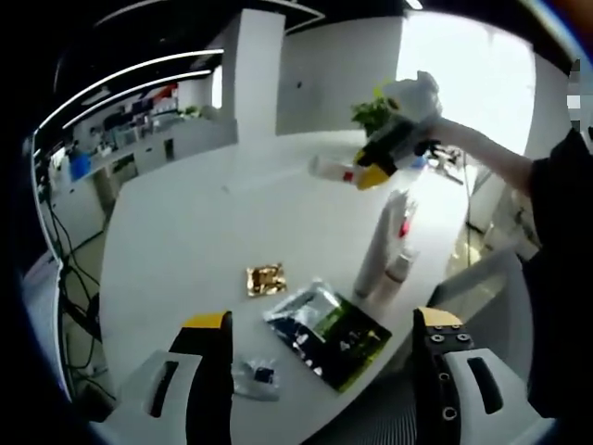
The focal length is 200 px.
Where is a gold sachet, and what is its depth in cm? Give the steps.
Position in the image: (265, 280)
Endpoints: (246, 283), (285, 277)
Span in the image = √((285 - 246)² + (283 - 277)²) = 39 px
Physical span ≈ 6.7 cm
Depth = focal length × physical span / span in the image = 200 × 6.7 / 39 = 34.4 cm
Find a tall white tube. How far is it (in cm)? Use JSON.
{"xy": [381, 237], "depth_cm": 19.7}
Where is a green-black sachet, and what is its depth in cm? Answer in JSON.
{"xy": [329, 330], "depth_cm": 24.9}
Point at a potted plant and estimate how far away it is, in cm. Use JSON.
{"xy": [372, 112], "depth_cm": 91.2}
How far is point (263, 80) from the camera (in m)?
2.064
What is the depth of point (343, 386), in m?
0.186
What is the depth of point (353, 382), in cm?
18.9
